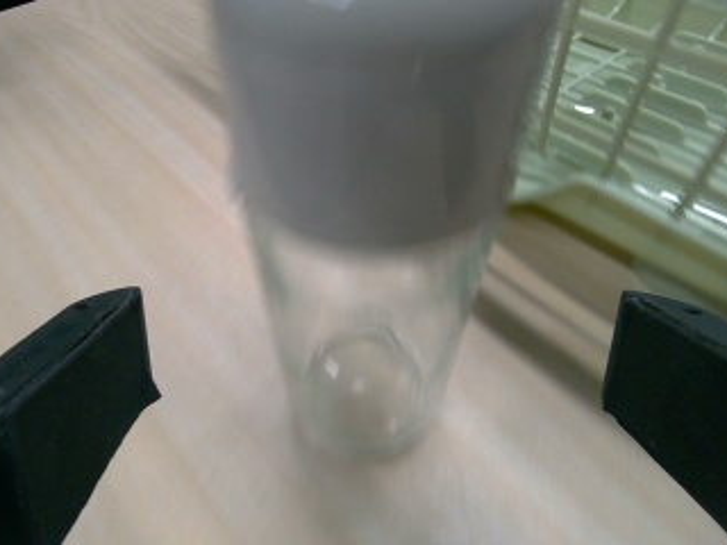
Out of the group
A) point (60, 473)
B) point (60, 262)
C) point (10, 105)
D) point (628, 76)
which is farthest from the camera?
point (10, 105)

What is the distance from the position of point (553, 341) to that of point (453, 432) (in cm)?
6.1

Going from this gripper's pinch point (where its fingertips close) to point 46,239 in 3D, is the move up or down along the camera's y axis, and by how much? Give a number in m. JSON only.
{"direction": "up", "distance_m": 0.024}

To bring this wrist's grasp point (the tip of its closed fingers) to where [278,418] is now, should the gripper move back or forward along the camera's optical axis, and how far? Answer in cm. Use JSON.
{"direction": "forward", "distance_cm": 7.8}

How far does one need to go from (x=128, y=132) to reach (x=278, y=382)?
0.691 feet

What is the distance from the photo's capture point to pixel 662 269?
229mm

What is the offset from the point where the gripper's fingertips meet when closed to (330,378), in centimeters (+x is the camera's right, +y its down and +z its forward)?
(-1.4, 3.7, 8.9)

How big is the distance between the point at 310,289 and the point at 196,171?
0.114 meters

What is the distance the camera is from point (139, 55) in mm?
374

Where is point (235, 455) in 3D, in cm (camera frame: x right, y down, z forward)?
(-4.8, 6.8, 18.1)

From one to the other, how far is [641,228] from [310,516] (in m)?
0.170

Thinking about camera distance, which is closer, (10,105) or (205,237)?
(205,237)

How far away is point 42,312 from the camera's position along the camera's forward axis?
0.221 metres

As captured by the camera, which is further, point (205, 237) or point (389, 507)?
point (205, 237)

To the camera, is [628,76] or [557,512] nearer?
[557,512]

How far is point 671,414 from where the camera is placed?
0.083 m

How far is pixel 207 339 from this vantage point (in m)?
0.213

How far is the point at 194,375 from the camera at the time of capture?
0.202 meters

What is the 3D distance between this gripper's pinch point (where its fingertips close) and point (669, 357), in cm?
5.7

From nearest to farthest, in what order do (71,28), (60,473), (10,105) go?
(60,473) < (10,105) < (71,28)

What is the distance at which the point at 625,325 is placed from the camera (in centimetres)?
9.0

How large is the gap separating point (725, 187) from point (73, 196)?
0.344m

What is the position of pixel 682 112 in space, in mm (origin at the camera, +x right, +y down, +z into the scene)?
(177, -89, 286)

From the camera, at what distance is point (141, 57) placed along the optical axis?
37.1cm

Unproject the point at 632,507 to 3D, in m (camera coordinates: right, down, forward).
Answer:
(0.091, 0.080, 0.173)

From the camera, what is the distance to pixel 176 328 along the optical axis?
21.6 centimetres

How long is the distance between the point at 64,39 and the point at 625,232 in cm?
43.8
